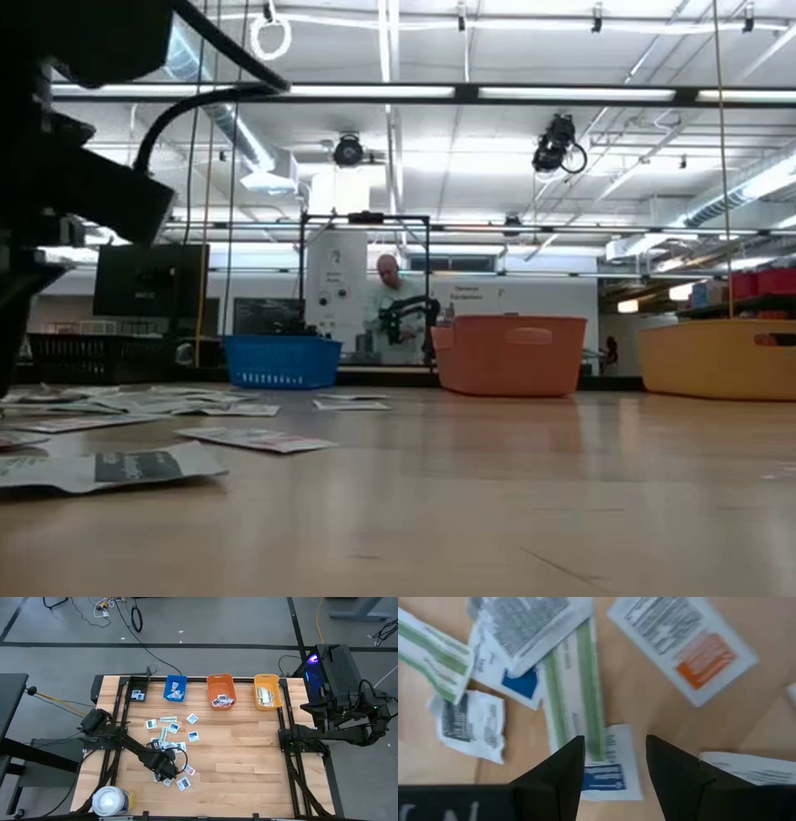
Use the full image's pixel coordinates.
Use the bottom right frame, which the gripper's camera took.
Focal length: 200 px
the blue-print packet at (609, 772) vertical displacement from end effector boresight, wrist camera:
0.02 m down
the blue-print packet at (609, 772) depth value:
0.12 m
